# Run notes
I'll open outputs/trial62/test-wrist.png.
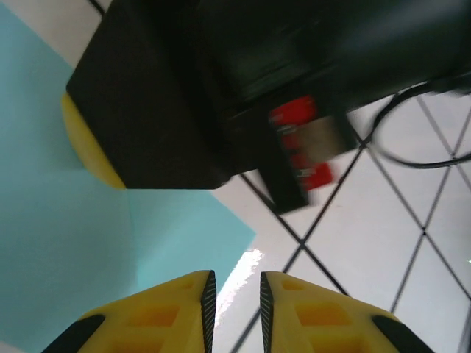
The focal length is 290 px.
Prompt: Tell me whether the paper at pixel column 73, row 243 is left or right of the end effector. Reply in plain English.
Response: For the paper at pixel column 73, row 243, it's left.

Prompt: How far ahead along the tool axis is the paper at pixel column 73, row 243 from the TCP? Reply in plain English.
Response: 2.6 cm along the approach axis.

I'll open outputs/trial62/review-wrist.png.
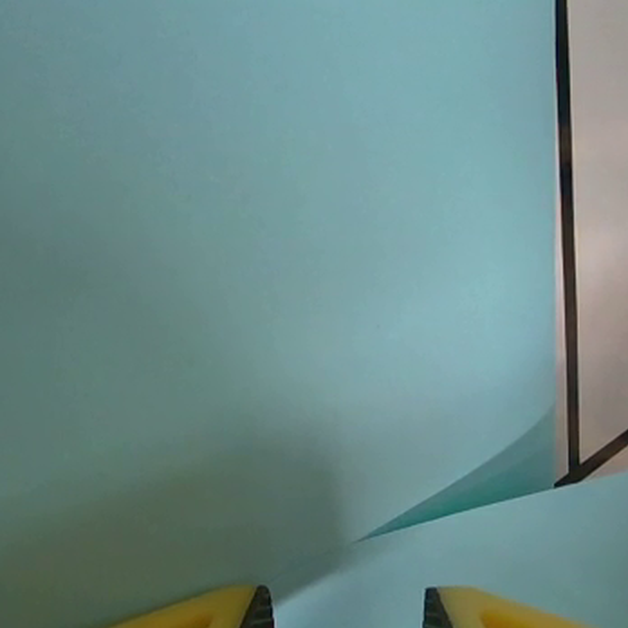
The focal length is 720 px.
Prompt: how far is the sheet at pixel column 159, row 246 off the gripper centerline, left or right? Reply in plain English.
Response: For the sheet at pixel column 159, row 246: 2.0 cm left.

